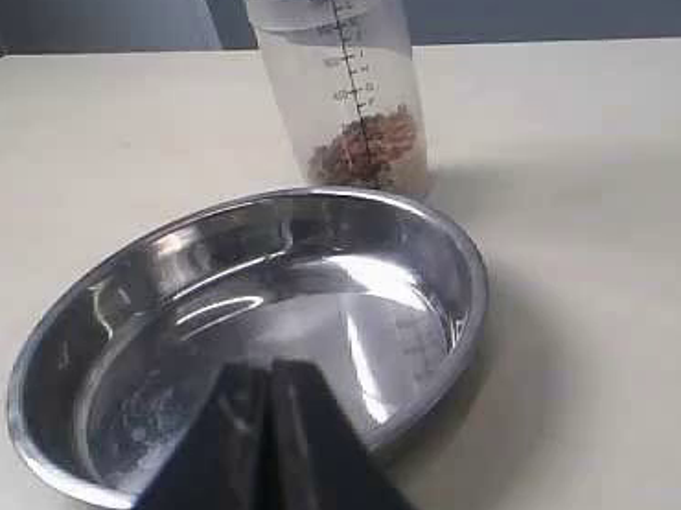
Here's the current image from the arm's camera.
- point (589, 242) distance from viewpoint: 531 millimeters
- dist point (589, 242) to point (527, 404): 136 millimeters
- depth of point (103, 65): 1098 millimeters
